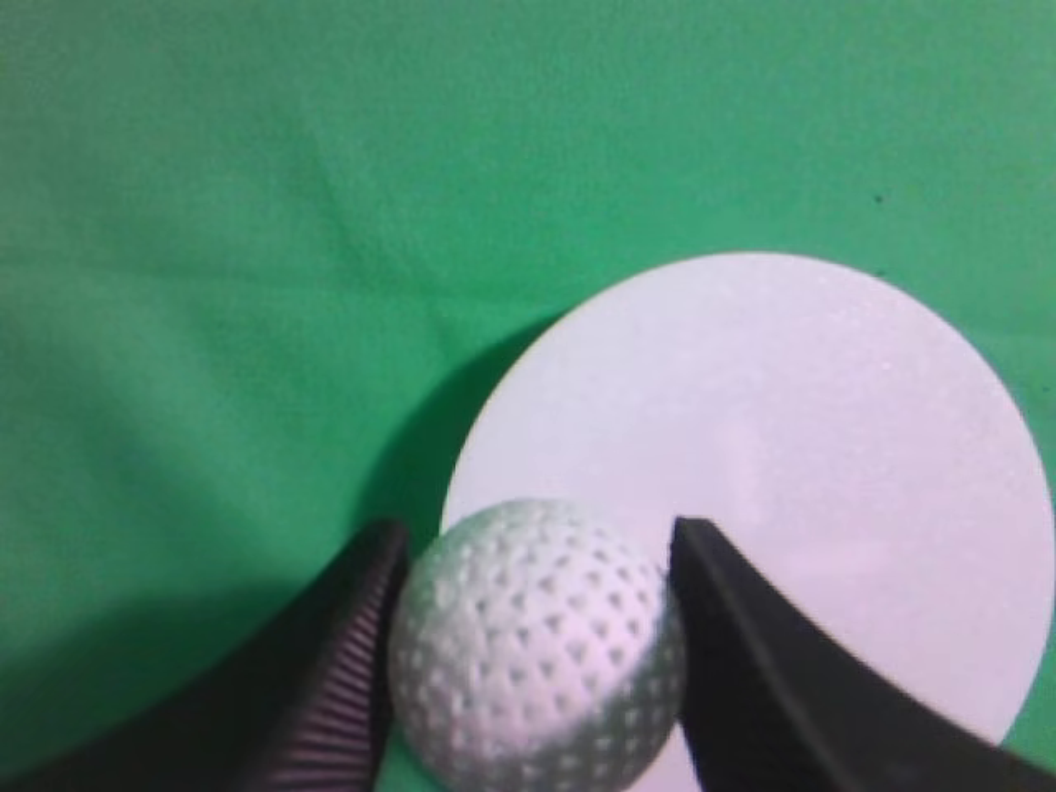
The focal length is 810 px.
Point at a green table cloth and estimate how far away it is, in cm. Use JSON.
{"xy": [249, 248], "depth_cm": 18.6}
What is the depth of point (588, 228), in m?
0.18
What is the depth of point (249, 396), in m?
0.18
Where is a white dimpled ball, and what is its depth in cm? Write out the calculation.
Position in the image: (537, 641)
Edge pixels: (390, 645), (683, 645)
Size in the image = 683 - 390 = 293 px
Actual size ≈ 3.5 cm
Depth = focal length × actual size / size in the image = 810 × 3.5 / 293 = 9.7 cm
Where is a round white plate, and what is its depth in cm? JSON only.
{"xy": [792, 447], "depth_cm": 16.5}
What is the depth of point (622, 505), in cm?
16.5
